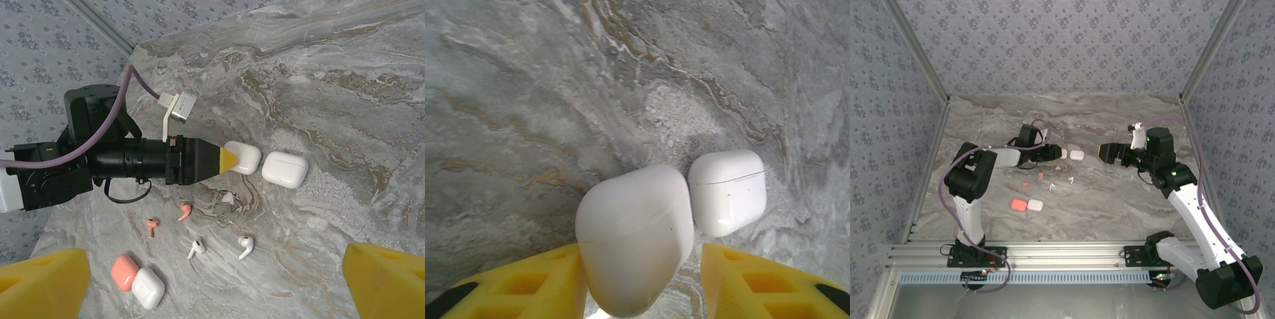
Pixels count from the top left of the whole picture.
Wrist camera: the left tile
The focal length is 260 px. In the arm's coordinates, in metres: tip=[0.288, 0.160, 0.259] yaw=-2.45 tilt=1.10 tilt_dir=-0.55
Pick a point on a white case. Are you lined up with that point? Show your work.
White case: at (148, 288)
Spot straight below the gripper: (343, 297)
Error right in the picture ≈ -0.263 m
Error up in the picture ≈ 0.024 m
Picture right, in the arm's axes = (cos(yaw), sin(yaw)) = (cos(-2.45), sin(-2.45)) = (-0.770, -0.638)
Picture up, in the arm's axes = (-sin(yaw), cos(yaw)) = (0.638, -0.770)
Move = error right · picture right + error up · picture up = -0.263 · (-0.770, -0.638) + 0.024 · (0.638, -0.770) = (0.218, 0.149) m
New position = tip + move = (0.288, 0.160) + (0.218, 0.149) = (0.506, 0.309) m
Length of the move = √(0.218² + 0.149²) = 0.264 m
Lined up (within 0.02 m)? 0.264 ≥ 0.02, so no
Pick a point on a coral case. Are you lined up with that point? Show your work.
Coral case: at (124, 271)
Spot straight below the gripper: (343, 297)
Error right in the picture ≈ -0.321 m
Error up in the picture ≈ 0.053 m
Picture right, in the arm's axes = (cos(yaw), sin(yaw)) = (cos(-2.45), sin(-2.45)) = (-0.770, -0.638)
Picture up, in the arm's axes = (-sin(yaw), cos(yaw)) = (0.638, -0.770)
Move = error right · picture right + error up · picture up = -0.321 · (-0.770, -0.638) + 0.053 · (0.638, -0.770) = (0.281, 0.164) m
New position = tip + move = (0.288, 0.160) + (0.281, 0.164) = (0.569, 0.324) m
Length of the move = √(0.281² + 0.164²) = 0.325 m
Lined up (within 0.02 m)? 0.325 ≥ 0.02, so no
